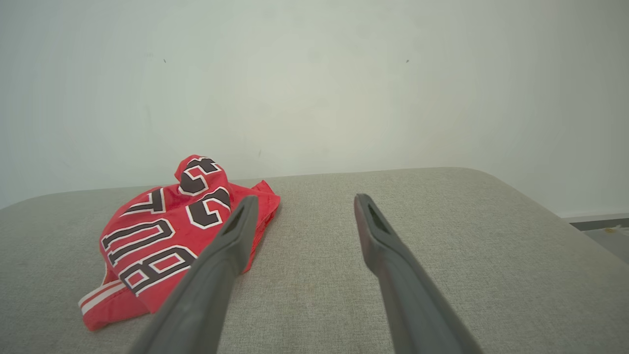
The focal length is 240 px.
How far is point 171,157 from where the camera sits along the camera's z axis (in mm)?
653

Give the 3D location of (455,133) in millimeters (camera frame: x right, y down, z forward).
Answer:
(361, -162, 616)

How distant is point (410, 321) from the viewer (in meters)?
0.06

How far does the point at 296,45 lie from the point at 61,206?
22.64 inches

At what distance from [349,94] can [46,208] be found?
66.5 centimetres

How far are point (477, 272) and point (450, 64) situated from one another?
516 millimetres

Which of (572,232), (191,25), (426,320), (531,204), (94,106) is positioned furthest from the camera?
(94,106)

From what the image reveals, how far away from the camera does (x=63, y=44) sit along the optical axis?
534 millimetres

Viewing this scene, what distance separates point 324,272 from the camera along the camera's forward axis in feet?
0.82

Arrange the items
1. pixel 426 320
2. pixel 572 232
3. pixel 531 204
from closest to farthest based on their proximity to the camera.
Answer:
pixel 426 320 → pixel 572 232 → pixel 531 204

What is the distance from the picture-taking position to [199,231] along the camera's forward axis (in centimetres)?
21.3

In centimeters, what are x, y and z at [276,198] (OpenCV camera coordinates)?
(-5.6, 0.3, 34.8)

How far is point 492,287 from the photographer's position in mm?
222

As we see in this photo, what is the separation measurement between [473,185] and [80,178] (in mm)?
1005

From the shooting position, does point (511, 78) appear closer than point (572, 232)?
No

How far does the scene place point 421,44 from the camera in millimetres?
533

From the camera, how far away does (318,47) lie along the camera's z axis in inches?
21.28

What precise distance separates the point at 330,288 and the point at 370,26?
556mm

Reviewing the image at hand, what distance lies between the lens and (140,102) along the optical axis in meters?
0.59

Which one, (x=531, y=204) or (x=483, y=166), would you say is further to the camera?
(x=483, y=166)

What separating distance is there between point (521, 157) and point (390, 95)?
40.4 cm

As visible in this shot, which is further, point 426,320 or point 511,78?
point 511,78

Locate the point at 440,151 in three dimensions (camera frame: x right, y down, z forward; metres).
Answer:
(0.331, -0.121, 0.636)
